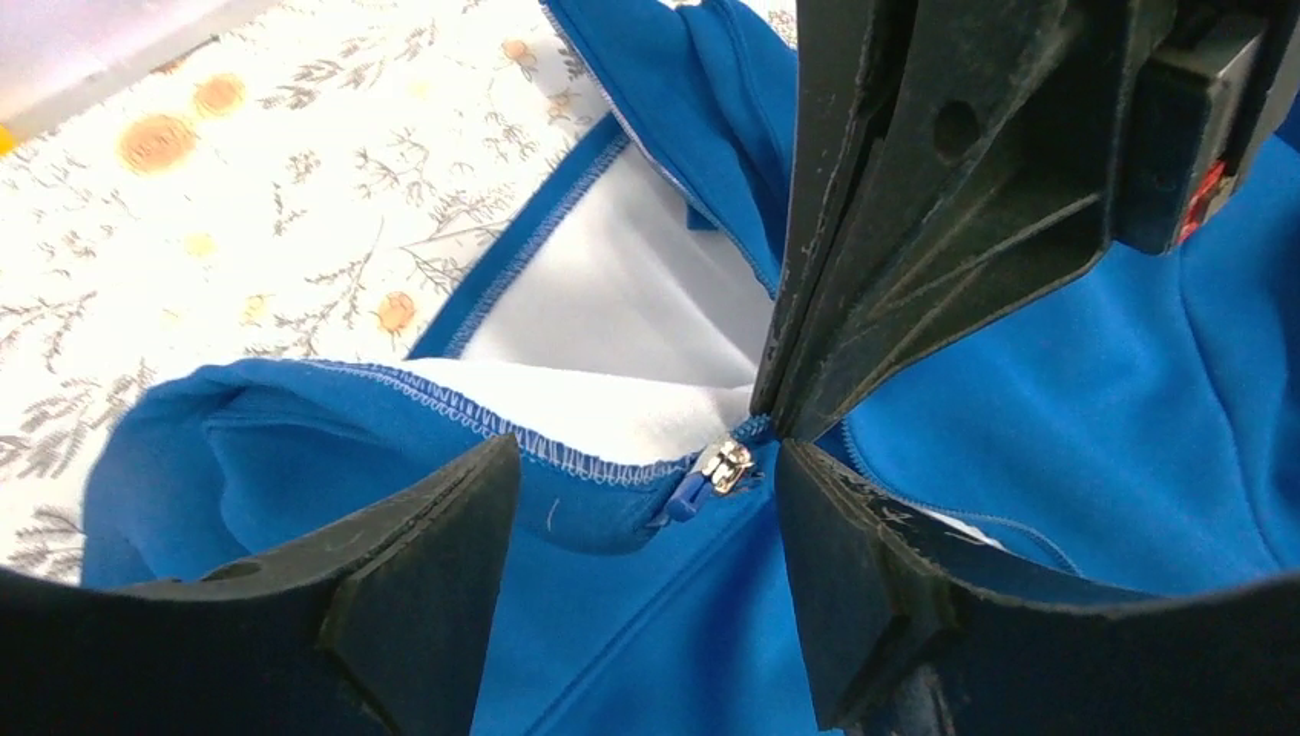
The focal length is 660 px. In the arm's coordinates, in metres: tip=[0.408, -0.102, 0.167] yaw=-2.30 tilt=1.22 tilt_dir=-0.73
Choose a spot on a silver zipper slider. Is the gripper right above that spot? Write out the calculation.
Silver zipper slider: at (722, 466)
Going straight down, the gripper lands at: (643, 460)
Offset right in the image ≈ 0.016 m
Offset up in the image ≈ -0.004 m
Image right, in the arm's axes = (cos(yaw), sin(yaw)) = (cos(-2.30), sin(-2.30)) = (-0.666, -0.746)
Image up, in the arm's axes = (-sin(yaw), cos(yaw)) = (0.746, -0.666)
Move = offset right × image right + offset up × image up = 0.016 × (-0.666, -0.746) + (-0.004) × (0.746, -0.666) = (-0.014, -0.009) m
Target = tip + move = (0.408, -0.102) + (-0.014, -0.009) = (0.394, -0.111) m
Length of the move = √((-0.014)² + (-0.009)²) = 0.017 m
Lined up (within 0.02 m)? 0.017 < 0.02, so yes
